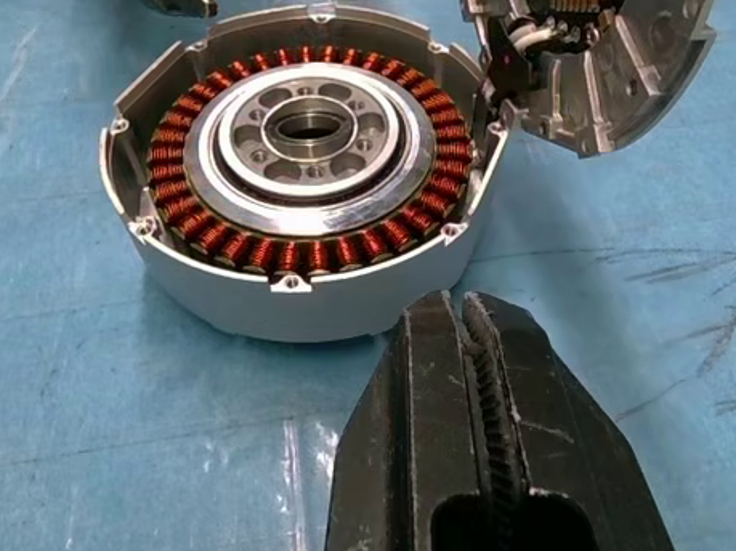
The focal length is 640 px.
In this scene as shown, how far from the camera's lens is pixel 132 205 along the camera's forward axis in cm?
14.7

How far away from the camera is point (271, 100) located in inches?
6.36

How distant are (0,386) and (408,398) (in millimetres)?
110

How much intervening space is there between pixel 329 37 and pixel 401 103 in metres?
0.036

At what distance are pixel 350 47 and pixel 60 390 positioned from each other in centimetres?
11.6

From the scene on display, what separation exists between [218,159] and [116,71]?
0.074 meters

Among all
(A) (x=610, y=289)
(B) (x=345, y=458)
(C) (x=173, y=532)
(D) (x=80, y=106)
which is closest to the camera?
(B) (x=345, y=458)

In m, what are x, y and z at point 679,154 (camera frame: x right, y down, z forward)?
(0.092, -0.036, 0.181)

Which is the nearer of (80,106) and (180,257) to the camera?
(180,257)

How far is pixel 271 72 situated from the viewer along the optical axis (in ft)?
0.546

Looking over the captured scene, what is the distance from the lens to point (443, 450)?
0.064 metres

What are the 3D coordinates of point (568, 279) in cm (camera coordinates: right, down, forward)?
(5.1, 0.1, 15.8)

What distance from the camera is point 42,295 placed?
15.4 centimetres

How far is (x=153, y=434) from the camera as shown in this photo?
0.134 metres

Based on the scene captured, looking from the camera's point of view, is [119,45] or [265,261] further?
[119,45]

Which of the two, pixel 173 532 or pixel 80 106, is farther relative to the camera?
pixel 80 106

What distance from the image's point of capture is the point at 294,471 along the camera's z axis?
13.0 cm

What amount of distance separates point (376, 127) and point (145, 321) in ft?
0.237

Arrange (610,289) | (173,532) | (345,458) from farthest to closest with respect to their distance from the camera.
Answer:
(610,289)
(173,532)
(345,458)

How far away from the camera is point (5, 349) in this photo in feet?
0.478

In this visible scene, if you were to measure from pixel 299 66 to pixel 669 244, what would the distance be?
0.357 ft

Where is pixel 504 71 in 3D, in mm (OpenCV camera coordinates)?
(32, -48, 144)

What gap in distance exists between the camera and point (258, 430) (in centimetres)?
13.5
